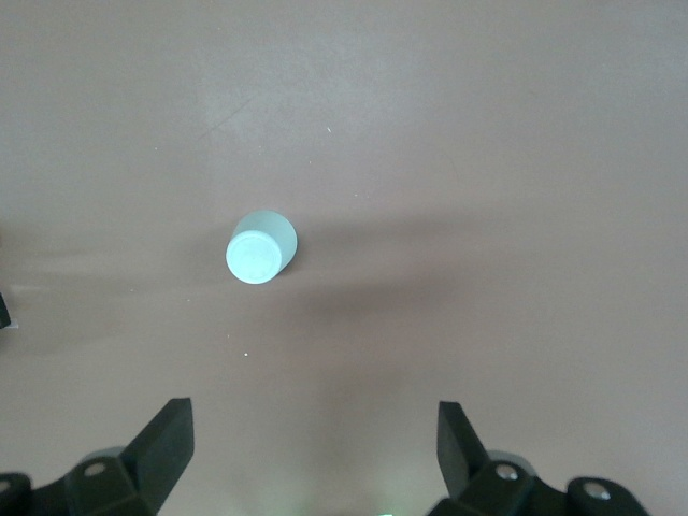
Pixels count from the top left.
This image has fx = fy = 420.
Camera-to-spot at pixel (251, 104) range in cm? Leave out the unit. 46.1
Can you tell how far the spot at pixel (671, 77) is from the camera in cm? Leave out the unit. 46.8
Along the viewing direction, how far away is the spot at pixel (380, 26) in cm? Leave out the unit. 44.5
How far back from the lens is the spot at pixel (456, 282) in cm? Leave out the unit. 52.2
Judge whether the spot at pixel (503, 184) lies more than 110 centimeters away from the camera. no
